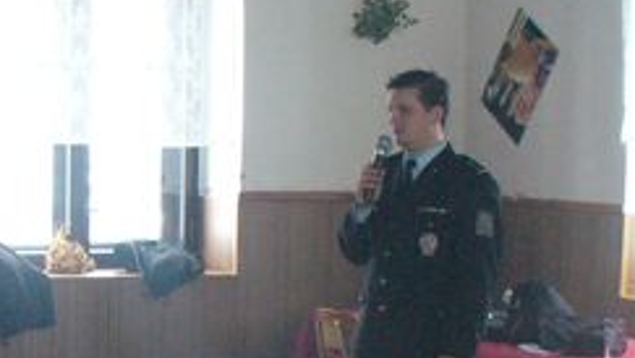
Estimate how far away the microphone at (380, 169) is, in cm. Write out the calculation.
Edge pixels: (390, 133), (367, 205)
True size across the view ≈ 22.7 cm
Apparent size = sqrt((390 - 367)^2 + (205 - 133)^2) = 76 px
Focal length ≈ 1780 px
Distance = focal length * true size / apparent size = 1780 * 22.7 / 76 = 531.7 cm
